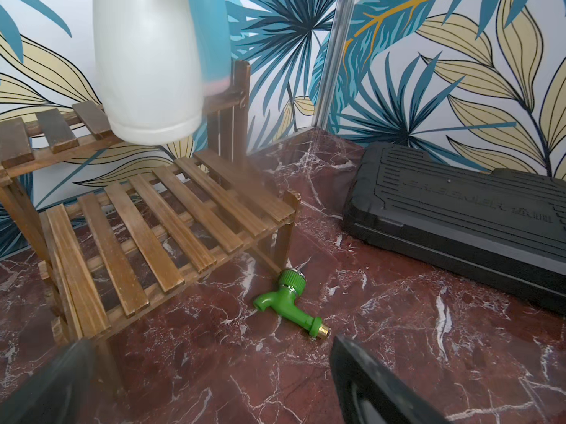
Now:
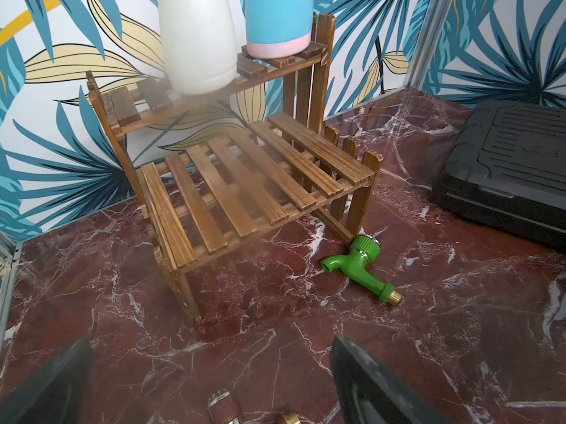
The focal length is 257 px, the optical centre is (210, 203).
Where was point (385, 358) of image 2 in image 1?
[320, 399]
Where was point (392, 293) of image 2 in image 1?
[320, 327]
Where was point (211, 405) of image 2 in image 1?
out of view
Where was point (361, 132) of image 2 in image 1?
[281, 166]
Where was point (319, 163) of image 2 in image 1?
[244, 201]
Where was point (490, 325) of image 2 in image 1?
[400, 346]
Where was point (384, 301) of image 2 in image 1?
[314, 336]
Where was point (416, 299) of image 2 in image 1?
[341, 330]
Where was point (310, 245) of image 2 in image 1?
[243, 283]
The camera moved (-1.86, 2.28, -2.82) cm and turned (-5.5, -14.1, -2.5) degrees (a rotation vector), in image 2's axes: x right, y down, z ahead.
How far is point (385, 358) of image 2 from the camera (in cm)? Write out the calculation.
Same point in image 1: (320, 399)
Lens distortion: small, but non-square pixels can throw off triangulation
Depth ≈ 32.7 cm
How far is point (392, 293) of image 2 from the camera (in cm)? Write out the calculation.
Same point in image 1: (320, 327)
Lens distortion: small, but non-square pixels can throw off triangulation
Depth ≈ 35.7 cm
